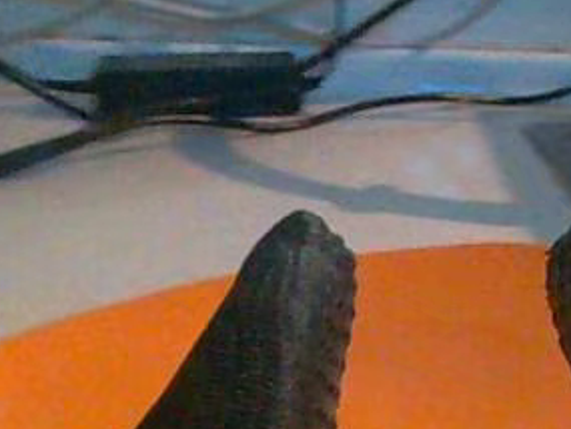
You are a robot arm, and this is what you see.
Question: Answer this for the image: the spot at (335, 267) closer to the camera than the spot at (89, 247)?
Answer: Yes.

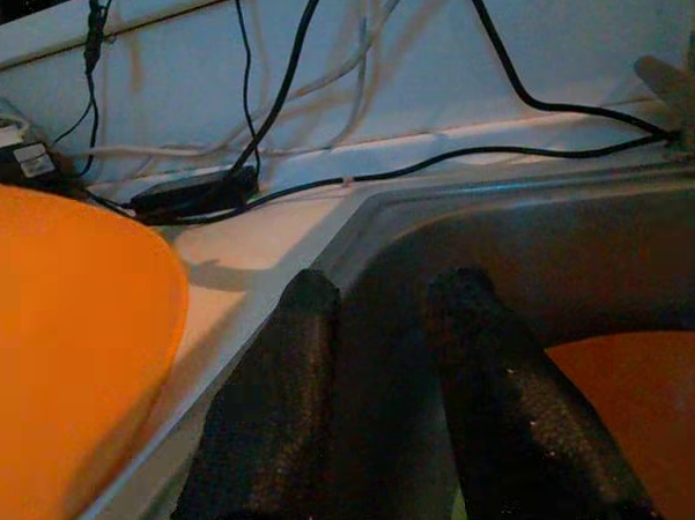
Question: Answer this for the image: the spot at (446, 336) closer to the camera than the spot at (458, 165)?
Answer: Yes.

